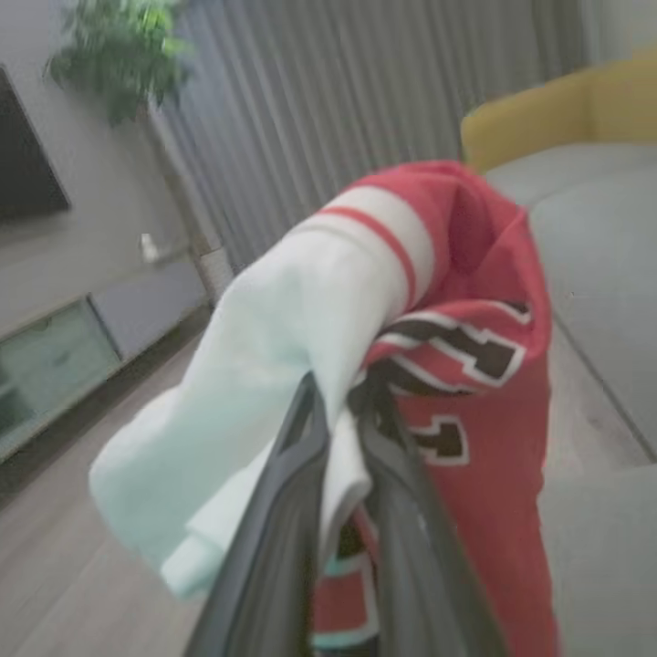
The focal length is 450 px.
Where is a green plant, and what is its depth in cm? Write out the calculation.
Position in the image: (119, 62)
Opposite edges: (47, 62), (181, 62)
Span in pixels = 181 - 47 = 134 px
True span ≈ 72.1 cm
Depth = focal length × true span / span in pixels = 450 × 72.1 / 134 = 242.1 cm
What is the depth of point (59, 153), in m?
2.326
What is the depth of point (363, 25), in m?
3.011
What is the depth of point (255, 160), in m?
3.508
